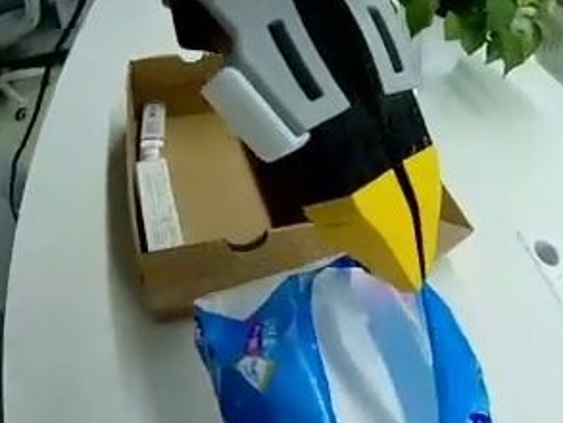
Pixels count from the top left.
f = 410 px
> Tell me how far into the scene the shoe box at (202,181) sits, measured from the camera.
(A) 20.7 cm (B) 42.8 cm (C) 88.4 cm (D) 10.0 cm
(B) 42.8 cm
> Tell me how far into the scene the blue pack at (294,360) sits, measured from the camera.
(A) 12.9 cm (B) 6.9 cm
(A) 12.9 cm
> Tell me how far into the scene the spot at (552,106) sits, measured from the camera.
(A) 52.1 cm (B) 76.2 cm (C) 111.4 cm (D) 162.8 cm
(B) 76.2 cm
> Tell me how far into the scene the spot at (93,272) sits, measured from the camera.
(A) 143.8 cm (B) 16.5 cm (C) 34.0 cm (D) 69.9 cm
(C) 34.0 cm
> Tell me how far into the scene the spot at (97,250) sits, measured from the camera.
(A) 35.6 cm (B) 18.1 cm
(A) 35.6 cm
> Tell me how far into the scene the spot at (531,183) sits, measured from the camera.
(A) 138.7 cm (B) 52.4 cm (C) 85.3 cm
(B) 52.4 cm
